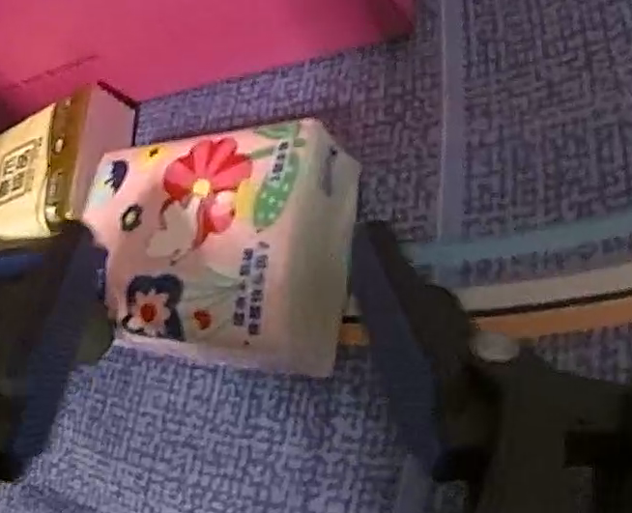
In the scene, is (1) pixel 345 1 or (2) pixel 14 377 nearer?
(2) pixel 14 377

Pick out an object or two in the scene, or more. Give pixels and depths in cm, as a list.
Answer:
- floral tissue pack [235, 244]: 12.3 cm

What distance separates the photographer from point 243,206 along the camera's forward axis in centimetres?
12.5

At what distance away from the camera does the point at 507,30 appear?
5.28 inches

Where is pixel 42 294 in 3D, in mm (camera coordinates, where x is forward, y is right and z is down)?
(91, -44, 8)

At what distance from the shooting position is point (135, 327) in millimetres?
131

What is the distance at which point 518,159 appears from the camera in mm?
126

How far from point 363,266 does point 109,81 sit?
0.379 ft

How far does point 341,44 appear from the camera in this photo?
154mm

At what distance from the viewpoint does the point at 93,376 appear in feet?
0.557

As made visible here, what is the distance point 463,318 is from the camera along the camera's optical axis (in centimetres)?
9.3

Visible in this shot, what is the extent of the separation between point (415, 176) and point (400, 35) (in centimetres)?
4.2

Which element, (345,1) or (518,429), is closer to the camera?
(518,429)

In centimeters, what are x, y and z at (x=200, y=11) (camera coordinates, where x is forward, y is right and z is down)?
(14.0, -2.9, -6.2)

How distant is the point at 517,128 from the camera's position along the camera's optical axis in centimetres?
12.7

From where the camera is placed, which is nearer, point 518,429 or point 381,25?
point 518,429

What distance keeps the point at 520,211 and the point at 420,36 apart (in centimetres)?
5.7
